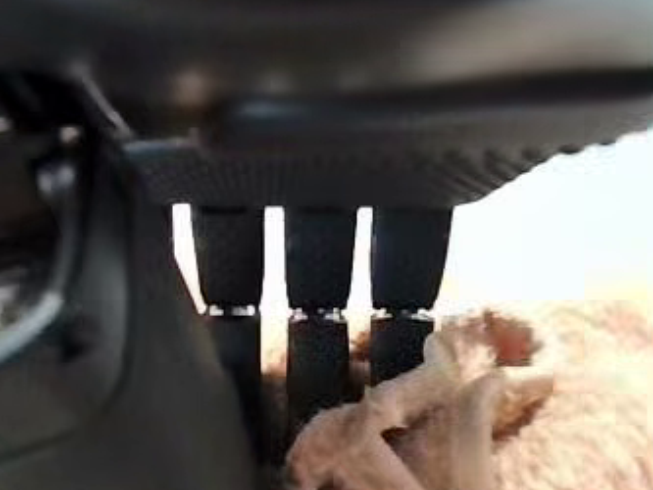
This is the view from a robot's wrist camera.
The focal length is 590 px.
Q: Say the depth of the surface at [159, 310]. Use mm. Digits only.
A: 64
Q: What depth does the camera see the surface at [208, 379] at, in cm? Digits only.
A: 7.5
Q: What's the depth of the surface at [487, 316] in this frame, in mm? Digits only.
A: 126
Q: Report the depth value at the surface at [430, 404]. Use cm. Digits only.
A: 11.0
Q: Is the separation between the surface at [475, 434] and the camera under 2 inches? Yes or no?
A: no
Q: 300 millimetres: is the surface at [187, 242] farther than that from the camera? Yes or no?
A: no
